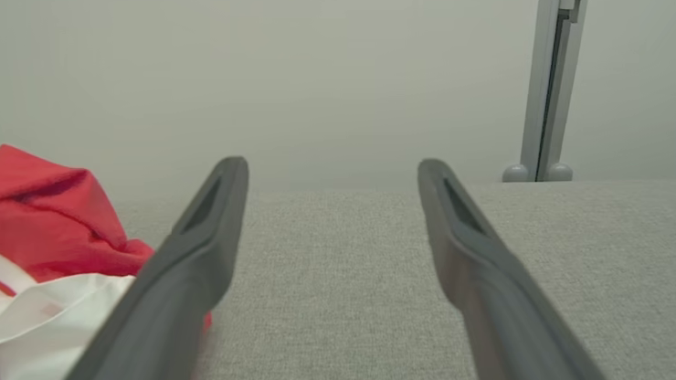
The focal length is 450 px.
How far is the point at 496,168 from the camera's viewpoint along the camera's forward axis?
2.408 feet

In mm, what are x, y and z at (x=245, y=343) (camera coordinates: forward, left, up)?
(279, 55, -91)

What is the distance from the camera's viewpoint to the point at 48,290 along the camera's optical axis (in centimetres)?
20.2

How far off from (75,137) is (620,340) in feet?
2.593

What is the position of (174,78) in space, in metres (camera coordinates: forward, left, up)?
(0.686, 0.254, 0.173)

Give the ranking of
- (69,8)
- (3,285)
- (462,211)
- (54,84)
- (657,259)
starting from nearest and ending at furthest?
(462,211), (3,285), (657,259), (69,8), (54,84)

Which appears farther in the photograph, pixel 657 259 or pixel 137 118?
pixel 137 118

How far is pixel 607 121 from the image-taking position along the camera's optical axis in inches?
26.89

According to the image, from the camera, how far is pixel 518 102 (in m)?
0.679

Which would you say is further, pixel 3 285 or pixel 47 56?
pixel 47 56

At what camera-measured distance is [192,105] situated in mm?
706

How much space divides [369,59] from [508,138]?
25.7 cm

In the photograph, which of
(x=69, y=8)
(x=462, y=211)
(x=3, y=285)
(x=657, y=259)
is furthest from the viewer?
(x=69, y=8)

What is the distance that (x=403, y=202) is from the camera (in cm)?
43.3

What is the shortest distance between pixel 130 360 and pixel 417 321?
0.238 meters

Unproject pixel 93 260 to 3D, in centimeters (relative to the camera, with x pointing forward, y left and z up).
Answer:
(23.4, 12.4, -3.6)

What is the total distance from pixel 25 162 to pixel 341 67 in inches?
19.01

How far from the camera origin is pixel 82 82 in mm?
697

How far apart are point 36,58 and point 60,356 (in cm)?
64.9

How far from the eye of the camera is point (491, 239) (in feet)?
0.265

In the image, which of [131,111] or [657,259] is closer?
[657,259]

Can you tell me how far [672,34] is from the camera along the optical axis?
61.1 cm

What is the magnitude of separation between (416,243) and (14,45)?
2.293 ft
